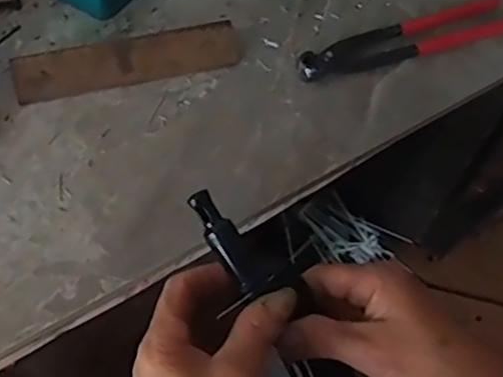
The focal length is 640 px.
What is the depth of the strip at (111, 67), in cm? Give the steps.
Opposite edges: (12, 82), (240, 40)
Real size: about 18.7 cm
Size in pixels = sqrt((240 - 12)^2 + (82 - 40)^2) = 232 px
Distance = focal length * real size / size in pixels = 640 * 18.7 / 232 = 51.6 cm
